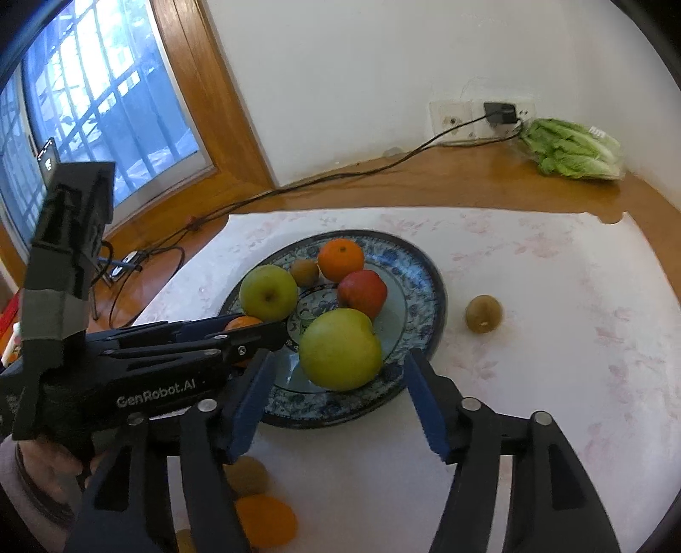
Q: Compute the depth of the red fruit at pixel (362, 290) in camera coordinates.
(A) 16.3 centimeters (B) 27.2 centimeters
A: (A) 16.3 centimeters
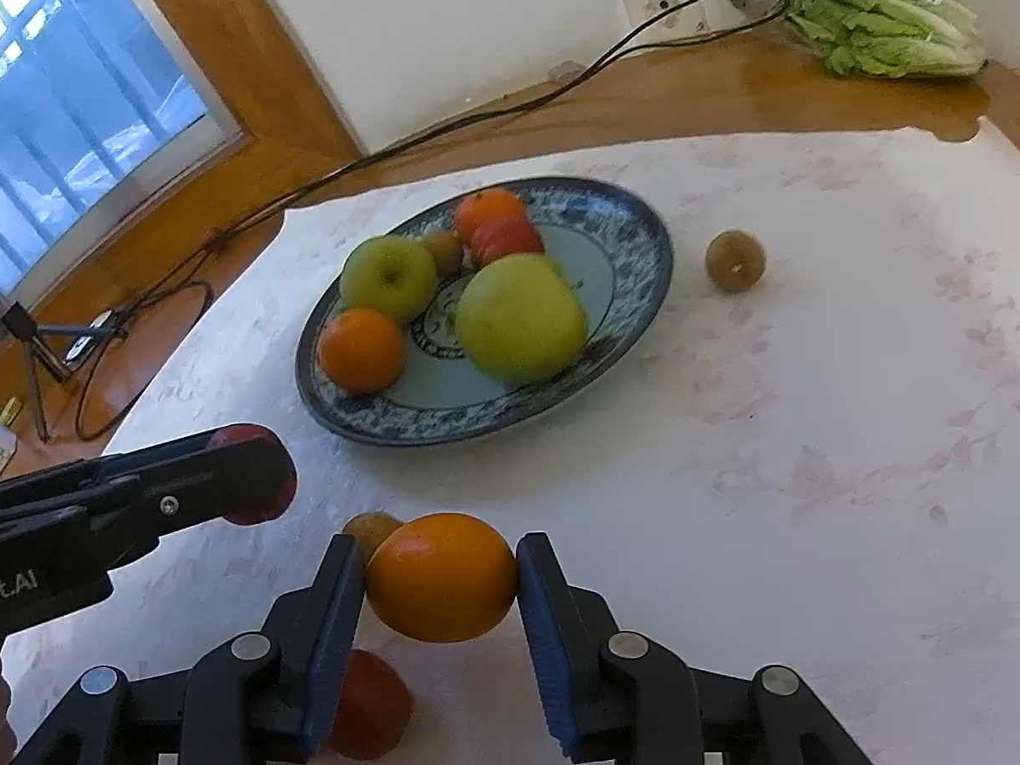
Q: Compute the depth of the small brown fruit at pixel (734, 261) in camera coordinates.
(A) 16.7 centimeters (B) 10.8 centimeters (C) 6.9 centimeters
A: (A) 16.7 centimeters
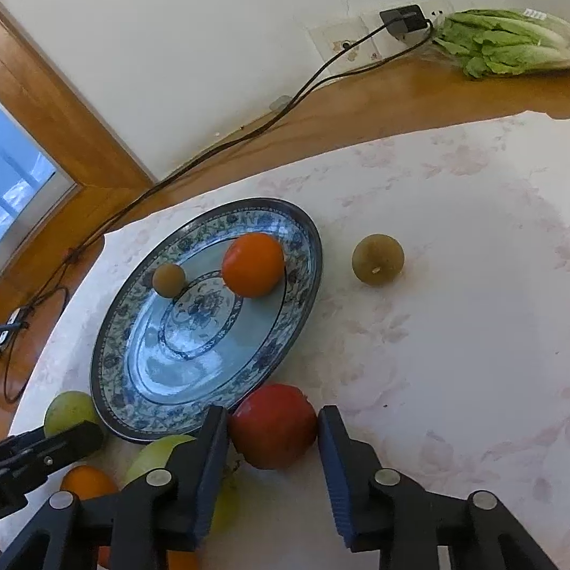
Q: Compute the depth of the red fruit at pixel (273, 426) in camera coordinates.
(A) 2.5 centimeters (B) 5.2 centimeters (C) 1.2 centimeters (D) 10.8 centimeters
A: (D) 10.8 centimeters
